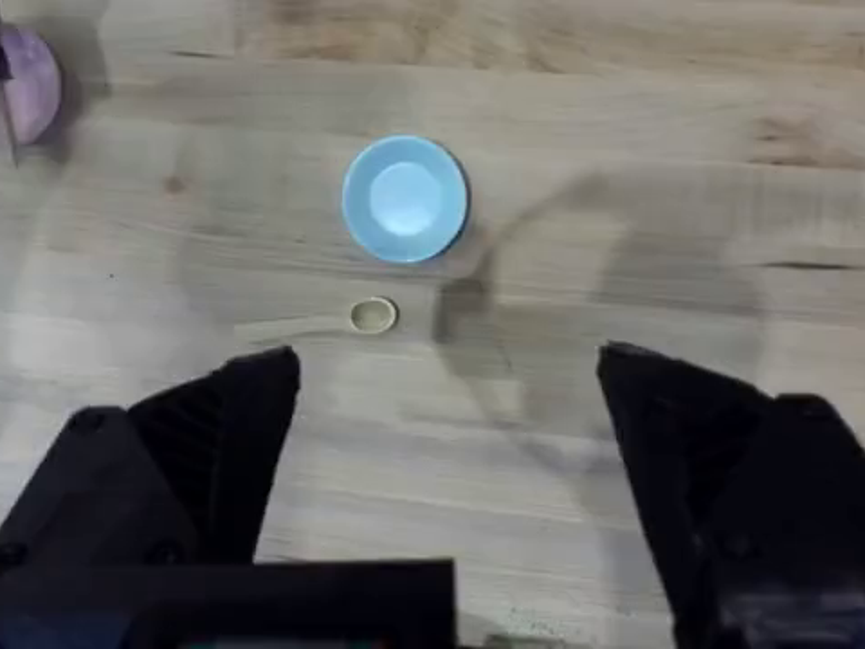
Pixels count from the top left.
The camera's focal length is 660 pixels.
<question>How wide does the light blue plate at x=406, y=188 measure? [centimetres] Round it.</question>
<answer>About 8 cm</answer>
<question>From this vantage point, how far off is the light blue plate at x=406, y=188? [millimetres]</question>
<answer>About 415 mm</answer>
